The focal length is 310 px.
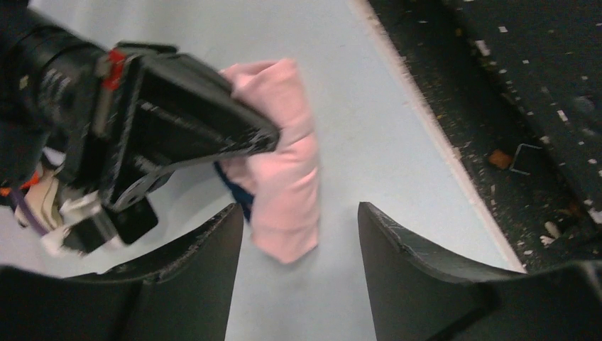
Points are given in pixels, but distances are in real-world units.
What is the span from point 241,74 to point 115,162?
0.288 ft

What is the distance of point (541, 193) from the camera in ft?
0.439

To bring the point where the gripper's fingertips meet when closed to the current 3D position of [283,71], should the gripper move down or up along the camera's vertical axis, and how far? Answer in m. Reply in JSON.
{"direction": "up", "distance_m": 0.068}

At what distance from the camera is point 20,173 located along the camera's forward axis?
0.215 metres

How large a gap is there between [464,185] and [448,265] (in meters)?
0.078

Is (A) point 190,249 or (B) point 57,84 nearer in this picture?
(A) point 190,249

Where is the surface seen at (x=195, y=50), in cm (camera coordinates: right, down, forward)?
(-8.0, -8.9, 22.5)

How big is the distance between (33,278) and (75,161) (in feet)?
0.544

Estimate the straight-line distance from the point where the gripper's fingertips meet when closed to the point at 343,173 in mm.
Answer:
37

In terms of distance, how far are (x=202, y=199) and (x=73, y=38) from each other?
0.443 feet

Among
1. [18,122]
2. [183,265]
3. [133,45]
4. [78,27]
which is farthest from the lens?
[78,27]

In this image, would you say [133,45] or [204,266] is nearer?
[204,266]

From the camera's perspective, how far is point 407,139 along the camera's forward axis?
0.148 meters

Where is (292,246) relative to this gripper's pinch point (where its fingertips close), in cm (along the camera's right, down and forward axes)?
(-0.4, 2.4, 2.3)

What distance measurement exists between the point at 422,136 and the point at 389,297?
83 millimetres

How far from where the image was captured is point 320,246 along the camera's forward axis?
189 mm

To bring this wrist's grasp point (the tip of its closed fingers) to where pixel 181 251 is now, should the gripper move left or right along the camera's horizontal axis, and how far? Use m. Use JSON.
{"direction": "left", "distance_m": 0.033}

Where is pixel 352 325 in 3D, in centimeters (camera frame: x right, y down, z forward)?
(3.0, 9.3, 18.4)

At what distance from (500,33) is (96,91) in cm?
18.7

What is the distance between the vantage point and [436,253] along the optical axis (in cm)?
8.5

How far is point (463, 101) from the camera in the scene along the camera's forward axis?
0.146 meters

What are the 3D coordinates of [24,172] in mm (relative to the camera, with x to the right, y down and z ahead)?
(-200, 1, 217)

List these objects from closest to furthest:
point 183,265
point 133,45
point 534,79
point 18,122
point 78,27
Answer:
1. point 183,265
2. point 534,79
3. point 133,45
4. point 18,122
5. point 78,27

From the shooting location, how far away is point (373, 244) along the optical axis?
10.7 cm

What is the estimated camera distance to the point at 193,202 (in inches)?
10.10

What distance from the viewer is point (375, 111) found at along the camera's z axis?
155 millimetres
